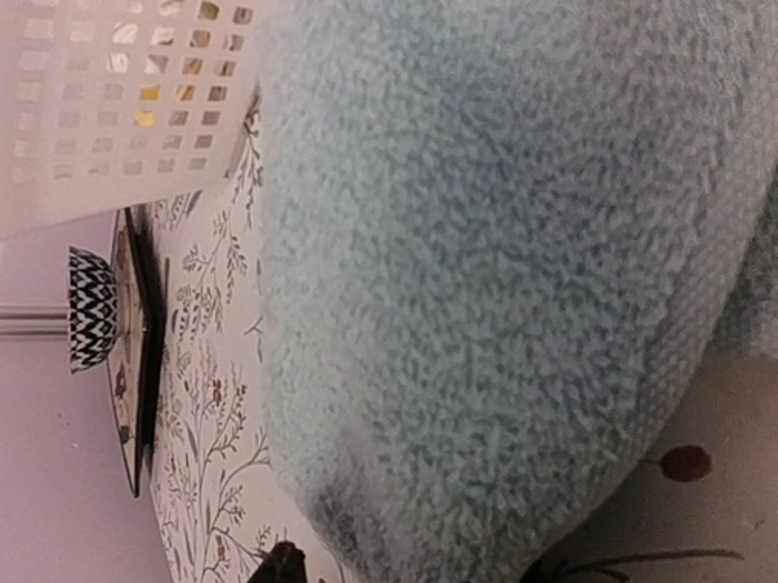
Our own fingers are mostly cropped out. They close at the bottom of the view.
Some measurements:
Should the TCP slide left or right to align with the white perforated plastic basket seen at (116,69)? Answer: left
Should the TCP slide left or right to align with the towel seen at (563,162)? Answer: right
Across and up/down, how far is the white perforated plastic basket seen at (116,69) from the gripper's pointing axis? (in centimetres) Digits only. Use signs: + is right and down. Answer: [-9.3, -9.3]
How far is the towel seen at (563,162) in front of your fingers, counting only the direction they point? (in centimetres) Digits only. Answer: 0.7
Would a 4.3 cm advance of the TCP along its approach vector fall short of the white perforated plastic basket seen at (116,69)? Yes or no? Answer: Yes
